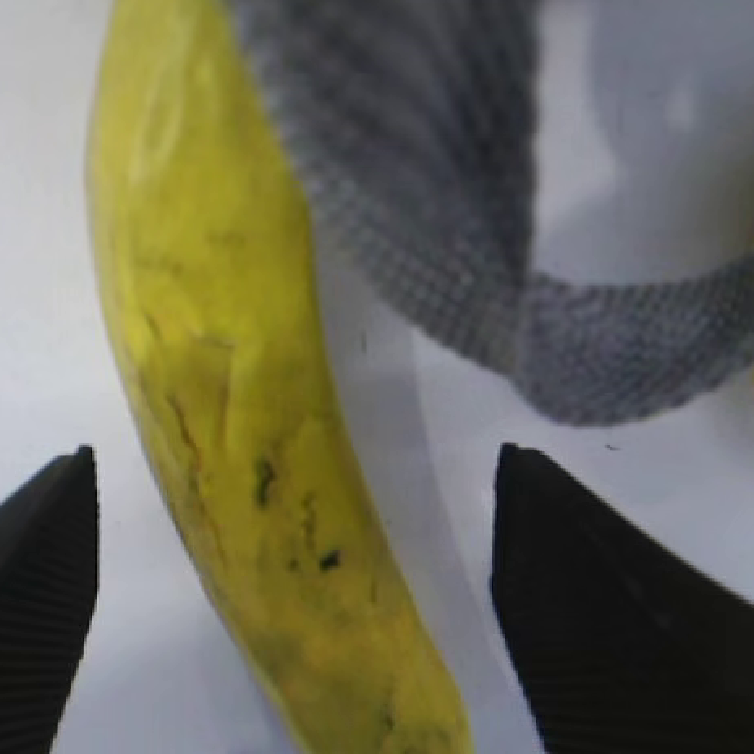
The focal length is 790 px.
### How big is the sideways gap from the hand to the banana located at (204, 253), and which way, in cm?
Left 1.3 centimeters.

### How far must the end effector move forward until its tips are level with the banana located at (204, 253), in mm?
Around 10 millimeters.

